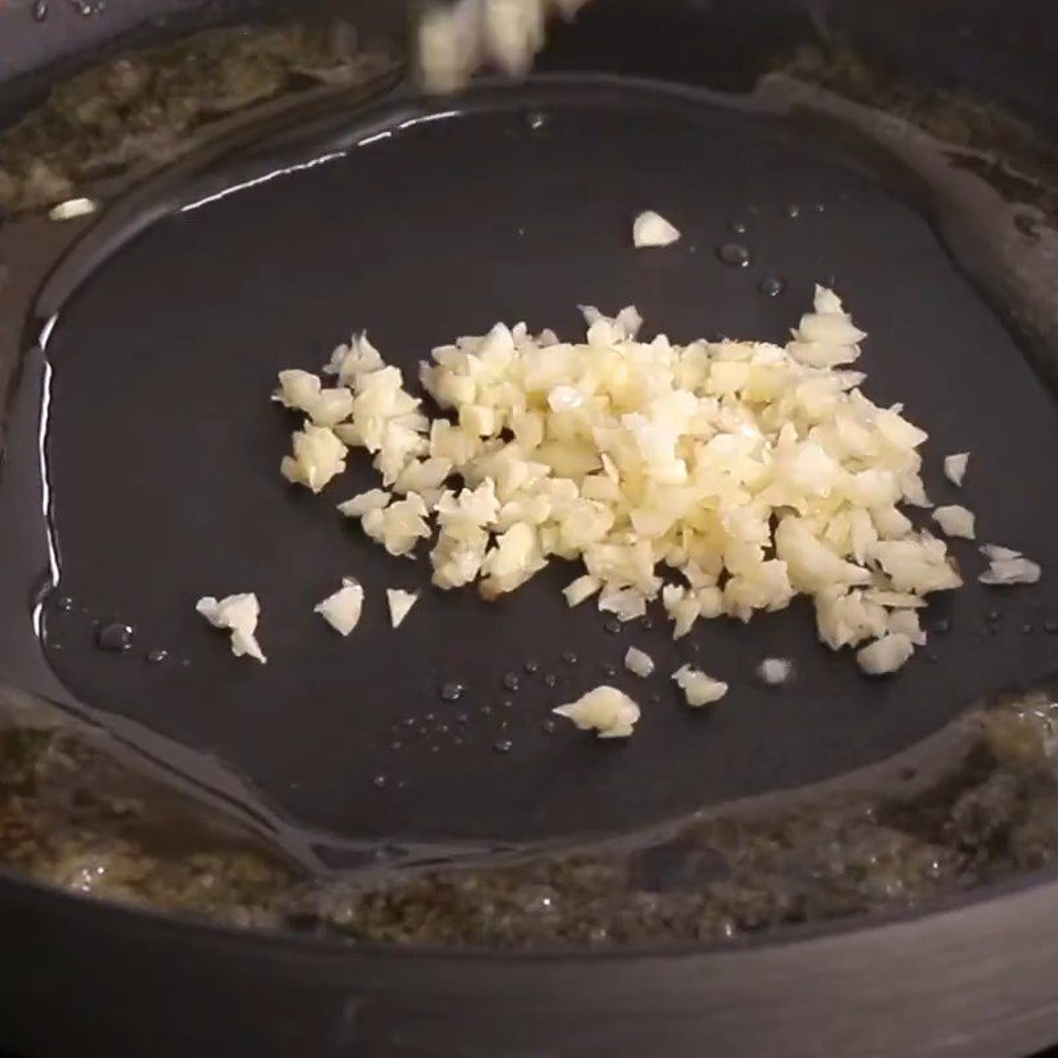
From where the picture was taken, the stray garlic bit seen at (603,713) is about 0.263 m away.
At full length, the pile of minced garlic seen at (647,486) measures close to 0.093 m.
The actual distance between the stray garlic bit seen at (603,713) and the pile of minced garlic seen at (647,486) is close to 0.030 m.
